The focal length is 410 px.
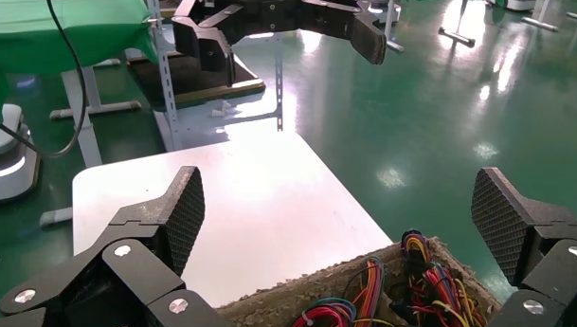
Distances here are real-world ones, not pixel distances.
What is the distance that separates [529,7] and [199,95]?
438.6cm

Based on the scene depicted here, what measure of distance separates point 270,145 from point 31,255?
104.8 cm

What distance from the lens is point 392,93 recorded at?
282.6 centimetres

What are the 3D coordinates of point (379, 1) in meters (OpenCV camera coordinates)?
(0.848, -1.509, 3.761)

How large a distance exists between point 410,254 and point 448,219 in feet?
4.96

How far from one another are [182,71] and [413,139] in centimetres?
131.4

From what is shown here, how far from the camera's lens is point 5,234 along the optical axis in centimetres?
160.6

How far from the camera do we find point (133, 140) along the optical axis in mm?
2095

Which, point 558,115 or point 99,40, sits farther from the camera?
point 558,115

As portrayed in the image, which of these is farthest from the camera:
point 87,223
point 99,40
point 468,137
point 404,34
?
point 404,34

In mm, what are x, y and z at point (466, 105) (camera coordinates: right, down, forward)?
(1182, -384, 2667)

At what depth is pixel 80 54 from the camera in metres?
1.26

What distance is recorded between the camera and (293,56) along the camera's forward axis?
3.35 metres

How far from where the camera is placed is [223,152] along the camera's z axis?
104.4 cm

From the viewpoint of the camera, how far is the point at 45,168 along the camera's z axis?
194.1cm

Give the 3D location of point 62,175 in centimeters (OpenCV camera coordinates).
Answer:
(-100.9, 5.4, 189.6)

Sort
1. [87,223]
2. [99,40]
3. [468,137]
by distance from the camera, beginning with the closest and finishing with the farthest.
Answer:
[87,223]
[99,40]
[468,137]

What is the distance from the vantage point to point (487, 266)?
1.60 metres

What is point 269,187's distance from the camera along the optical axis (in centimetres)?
93.0

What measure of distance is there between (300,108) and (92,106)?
1.19m

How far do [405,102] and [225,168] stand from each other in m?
2.00

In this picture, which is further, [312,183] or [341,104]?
[341,104]

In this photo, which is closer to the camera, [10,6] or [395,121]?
[10,6]
